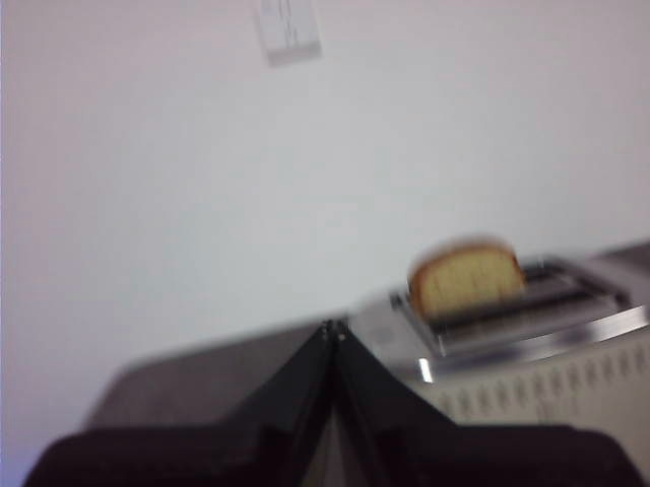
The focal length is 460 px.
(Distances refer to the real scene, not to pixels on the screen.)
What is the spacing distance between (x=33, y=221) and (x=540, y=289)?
0.787 m

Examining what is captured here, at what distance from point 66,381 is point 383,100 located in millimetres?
740

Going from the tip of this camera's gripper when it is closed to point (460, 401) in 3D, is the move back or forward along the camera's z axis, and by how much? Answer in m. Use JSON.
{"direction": "forward", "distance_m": 0.210}

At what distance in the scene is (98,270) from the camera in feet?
2.625

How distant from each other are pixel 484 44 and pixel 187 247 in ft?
2.011

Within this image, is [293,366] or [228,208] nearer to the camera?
[293,366]

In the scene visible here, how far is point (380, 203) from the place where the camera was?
0.828 metres

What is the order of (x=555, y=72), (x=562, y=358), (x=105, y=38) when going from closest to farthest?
(x=562, y=358) < (x=105, y=38) < (x=555, y=72)

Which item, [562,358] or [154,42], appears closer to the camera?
[562,358]

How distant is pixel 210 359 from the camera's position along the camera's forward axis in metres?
0.776

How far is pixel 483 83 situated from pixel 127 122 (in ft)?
1.976

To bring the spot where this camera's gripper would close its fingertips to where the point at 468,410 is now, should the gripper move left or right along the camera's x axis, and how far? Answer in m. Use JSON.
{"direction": "right", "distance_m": 0.098}

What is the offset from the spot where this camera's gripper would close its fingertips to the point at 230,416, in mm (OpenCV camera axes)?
(-19, 1, -40)

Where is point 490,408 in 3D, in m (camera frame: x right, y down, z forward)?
(0.114, 0.119, 0.336)

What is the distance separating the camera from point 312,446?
0.310 ft

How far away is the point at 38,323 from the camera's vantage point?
0.800 m

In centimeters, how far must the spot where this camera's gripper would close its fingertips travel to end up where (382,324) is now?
28.0

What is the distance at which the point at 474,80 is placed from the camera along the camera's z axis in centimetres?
78.6

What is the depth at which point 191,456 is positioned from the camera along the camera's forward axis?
5.3 centimetres

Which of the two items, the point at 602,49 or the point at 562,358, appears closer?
the point at 562,358

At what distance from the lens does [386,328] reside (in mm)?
388

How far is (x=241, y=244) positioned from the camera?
820mm

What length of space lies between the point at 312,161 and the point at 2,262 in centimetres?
55.3

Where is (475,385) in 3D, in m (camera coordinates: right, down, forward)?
(0.102, 0.100, 0.329)

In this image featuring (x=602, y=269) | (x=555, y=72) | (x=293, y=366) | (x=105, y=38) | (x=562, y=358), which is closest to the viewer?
(x=293, y=366)

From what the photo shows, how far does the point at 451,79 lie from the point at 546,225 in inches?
12.77

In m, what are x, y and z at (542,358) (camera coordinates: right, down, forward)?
(0.147, 0.080, 0.323)
